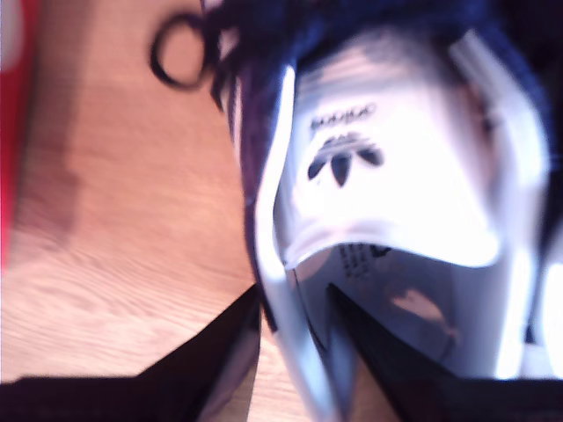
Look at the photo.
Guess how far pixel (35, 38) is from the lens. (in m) 0.191 meters
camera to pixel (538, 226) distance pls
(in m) 0.102 meters
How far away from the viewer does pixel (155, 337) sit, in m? 0.211 meters
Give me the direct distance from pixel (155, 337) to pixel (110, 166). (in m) 0.091 meters
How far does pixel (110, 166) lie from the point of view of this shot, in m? 0.198 meters
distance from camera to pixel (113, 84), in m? 0.191 meters
